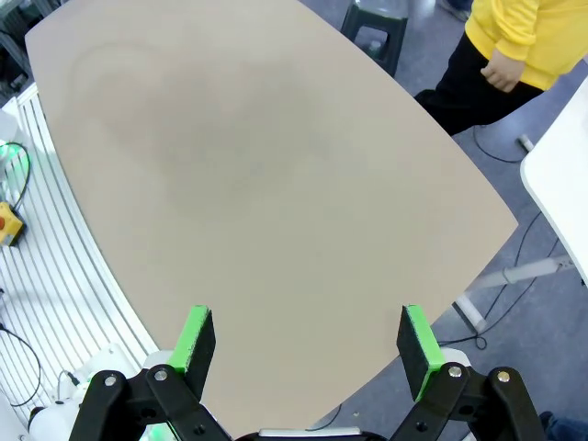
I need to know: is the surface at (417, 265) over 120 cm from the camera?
No
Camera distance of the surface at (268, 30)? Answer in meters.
Roughly 0.604 m from the viewpoint.
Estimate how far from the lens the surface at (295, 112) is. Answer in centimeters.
55.2 cm.
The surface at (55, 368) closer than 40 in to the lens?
Yes
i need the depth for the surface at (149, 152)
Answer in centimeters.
Maybe 52.5 cm.
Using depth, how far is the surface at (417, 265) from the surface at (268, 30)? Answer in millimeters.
Roughly 533 mm in a straight line.
